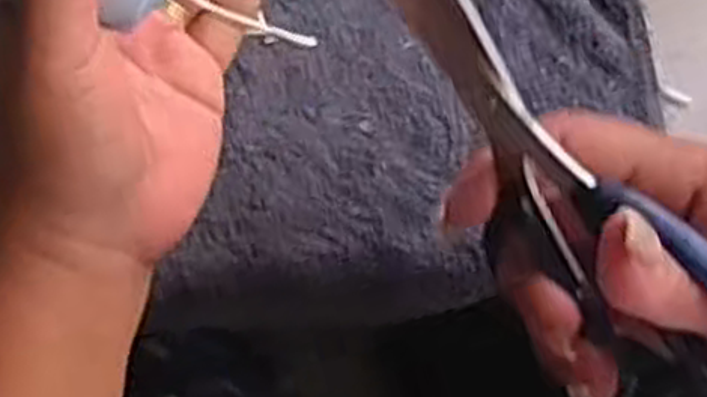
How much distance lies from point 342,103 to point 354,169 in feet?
0.083

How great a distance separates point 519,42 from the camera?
40.6 centimetres

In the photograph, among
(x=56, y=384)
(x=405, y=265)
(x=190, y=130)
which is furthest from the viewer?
(x=405, y=265)

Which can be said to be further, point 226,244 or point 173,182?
point 226,244

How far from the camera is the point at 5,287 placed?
30.2cm

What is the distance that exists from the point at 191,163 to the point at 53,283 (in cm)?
5.9

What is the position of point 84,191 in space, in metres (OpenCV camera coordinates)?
(-0.072, -0.002, 0.300)

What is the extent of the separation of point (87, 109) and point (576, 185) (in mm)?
129

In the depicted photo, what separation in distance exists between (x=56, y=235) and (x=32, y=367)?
3.7 centimetres

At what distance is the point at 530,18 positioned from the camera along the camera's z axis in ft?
1.338

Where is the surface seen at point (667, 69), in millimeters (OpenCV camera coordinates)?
(116, -48, 409)

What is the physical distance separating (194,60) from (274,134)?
0.164ft

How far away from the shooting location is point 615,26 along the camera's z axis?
406 millimetres

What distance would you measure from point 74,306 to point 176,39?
0.093 metres

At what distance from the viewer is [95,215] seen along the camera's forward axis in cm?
30.5

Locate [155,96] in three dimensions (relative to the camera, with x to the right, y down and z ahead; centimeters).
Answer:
(-6.0, -3.1, 33.7)

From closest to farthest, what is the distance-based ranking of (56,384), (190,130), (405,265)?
(56,384), (190,130), (405,265)

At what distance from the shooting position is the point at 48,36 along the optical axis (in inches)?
11.27

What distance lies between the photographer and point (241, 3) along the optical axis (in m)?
0.362

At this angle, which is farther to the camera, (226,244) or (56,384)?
(226,244)

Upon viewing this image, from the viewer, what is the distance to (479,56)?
27.3 centimetres

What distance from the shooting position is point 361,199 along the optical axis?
387mm
